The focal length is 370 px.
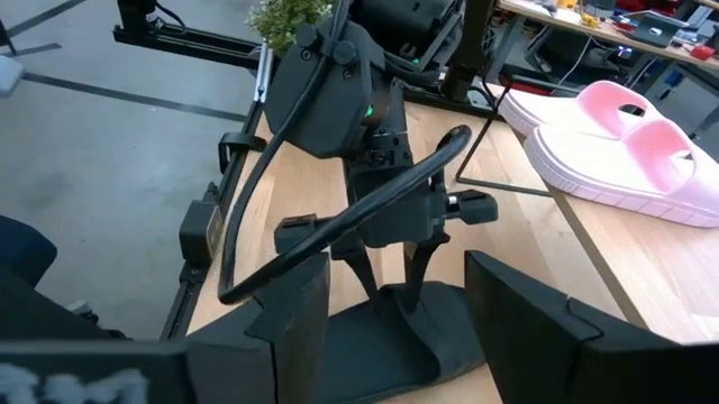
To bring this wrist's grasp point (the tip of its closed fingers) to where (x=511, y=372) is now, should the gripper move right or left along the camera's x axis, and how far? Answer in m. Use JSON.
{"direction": "right", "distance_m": 0.022}

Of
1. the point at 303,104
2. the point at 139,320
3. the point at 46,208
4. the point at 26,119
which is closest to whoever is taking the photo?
the point at 303,104

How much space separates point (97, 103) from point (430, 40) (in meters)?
2.078

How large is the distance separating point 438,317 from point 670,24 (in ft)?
9.438

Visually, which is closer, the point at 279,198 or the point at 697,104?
the point at 279,198

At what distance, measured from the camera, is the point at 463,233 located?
492 millimetres

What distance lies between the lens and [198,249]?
34.3 centimetres

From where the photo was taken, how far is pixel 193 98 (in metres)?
1.969

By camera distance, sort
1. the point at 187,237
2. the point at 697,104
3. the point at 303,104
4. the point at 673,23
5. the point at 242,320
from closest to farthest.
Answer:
1. the point at 242,320
2. the point at 303,104
3. the point at 187,237
4. the point at 673,23
5. the point at 697,104

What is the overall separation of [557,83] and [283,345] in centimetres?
325.9

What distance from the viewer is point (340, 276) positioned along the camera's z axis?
394 mm

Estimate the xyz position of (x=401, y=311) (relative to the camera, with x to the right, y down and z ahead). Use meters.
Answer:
(0.040, 0.105, 0.346)

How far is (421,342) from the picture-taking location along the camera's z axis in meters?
0.332

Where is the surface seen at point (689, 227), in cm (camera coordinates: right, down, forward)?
(33.2, 2.5, 36.0)

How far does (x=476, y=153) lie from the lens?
25.75 inches

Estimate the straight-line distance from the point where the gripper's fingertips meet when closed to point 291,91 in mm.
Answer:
132

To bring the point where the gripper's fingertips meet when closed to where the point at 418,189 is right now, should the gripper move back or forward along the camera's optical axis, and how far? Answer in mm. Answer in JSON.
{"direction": "forward", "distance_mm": 117}

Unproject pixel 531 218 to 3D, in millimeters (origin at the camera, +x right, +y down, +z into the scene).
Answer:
(265, 24, 554)

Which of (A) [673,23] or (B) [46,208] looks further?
(A) [673,23]

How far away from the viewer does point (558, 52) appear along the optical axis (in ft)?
8.704

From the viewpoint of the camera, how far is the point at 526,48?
2.773 metres

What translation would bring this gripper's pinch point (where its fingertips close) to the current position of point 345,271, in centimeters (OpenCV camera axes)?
(-2.7, 5.7, 29.1)

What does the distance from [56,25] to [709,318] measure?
3.072 m

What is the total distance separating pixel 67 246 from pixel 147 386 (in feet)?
5.026

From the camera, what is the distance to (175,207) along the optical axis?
1.429 metres

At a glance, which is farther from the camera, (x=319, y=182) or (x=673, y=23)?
(x=673, y=23)

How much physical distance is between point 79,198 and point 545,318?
1.700 metres
